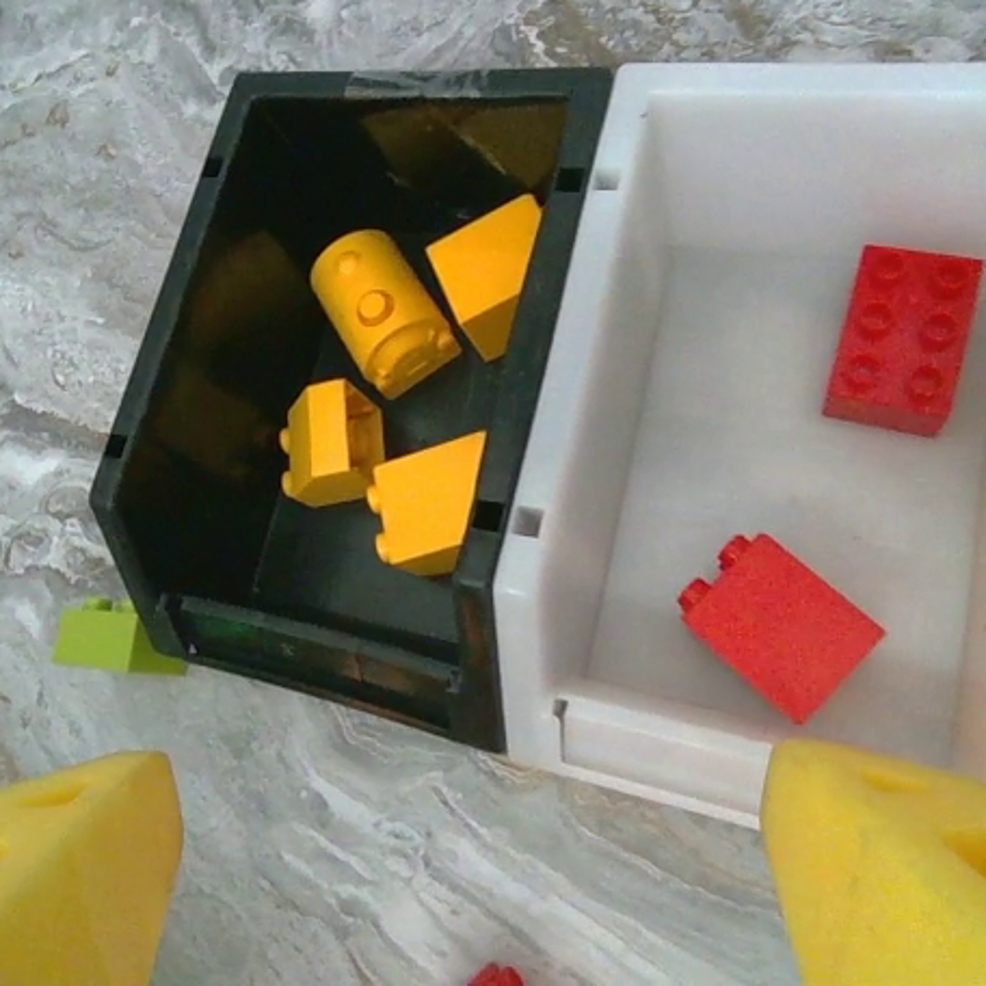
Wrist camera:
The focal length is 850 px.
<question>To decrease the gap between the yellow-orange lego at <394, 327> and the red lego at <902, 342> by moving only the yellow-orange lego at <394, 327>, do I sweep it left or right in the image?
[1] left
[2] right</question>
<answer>[2] right</answer>
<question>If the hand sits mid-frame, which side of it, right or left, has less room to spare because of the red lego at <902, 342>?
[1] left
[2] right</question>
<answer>[2] right</answer>
